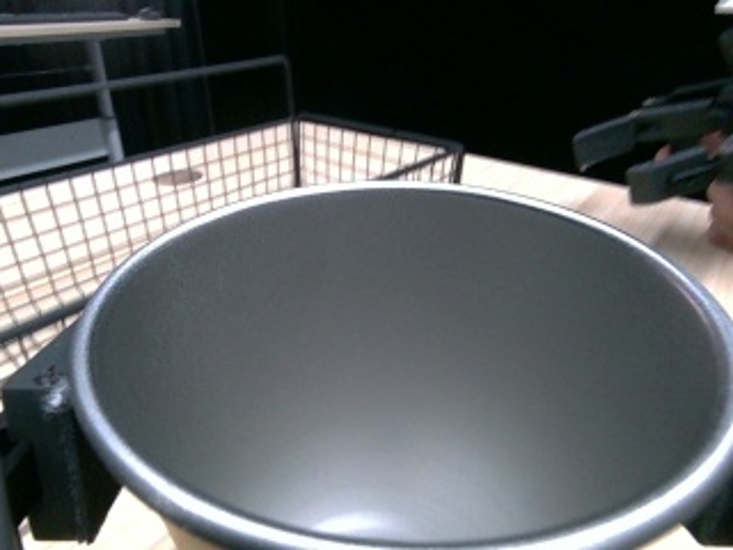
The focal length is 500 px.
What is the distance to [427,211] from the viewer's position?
9.4 cm

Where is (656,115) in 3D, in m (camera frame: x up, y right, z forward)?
(0.110, 0.199, 0.359)

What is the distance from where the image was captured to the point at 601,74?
1024mm

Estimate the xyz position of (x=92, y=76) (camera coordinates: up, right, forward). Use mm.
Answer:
(740, -1021, 1765)

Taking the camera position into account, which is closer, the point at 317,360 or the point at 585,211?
the point at 317,360

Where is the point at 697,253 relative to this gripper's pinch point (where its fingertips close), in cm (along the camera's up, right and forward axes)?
(2.3, 23.1, 25.3)

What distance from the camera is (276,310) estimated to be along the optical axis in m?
0.093

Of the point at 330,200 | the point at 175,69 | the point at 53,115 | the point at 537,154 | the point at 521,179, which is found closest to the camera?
the point at 330,200

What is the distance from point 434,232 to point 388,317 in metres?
0.019

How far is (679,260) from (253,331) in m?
0.355

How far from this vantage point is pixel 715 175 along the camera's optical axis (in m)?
0.288

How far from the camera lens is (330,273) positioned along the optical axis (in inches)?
3.78

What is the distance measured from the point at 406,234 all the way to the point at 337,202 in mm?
15

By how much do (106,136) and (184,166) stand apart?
63.91 inches

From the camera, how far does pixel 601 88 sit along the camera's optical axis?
1030mm

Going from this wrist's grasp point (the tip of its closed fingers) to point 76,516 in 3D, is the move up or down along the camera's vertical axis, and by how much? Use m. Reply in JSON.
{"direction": "down", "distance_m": 0.027}

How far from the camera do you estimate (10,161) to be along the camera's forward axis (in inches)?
67.15

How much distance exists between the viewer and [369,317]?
10.1 centimetres

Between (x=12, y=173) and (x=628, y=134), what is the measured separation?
2035 mm

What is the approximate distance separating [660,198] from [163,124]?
8.097ft

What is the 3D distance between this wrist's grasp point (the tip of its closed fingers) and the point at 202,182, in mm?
406

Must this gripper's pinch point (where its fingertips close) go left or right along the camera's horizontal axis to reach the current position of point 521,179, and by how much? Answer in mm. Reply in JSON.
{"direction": "right", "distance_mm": 148}

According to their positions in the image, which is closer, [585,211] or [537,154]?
[585,211]

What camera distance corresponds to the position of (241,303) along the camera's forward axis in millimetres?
88

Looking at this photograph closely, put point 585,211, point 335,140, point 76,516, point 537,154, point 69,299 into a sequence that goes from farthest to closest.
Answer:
1. point 537,154
2. point 335,140
3. point 585,211
4. point 69,299
5. point 76,516

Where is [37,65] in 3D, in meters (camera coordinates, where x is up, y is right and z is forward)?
(0.768, -1.202, 1.711)

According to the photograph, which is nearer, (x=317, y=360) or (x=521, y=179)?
(x=317, y=360)
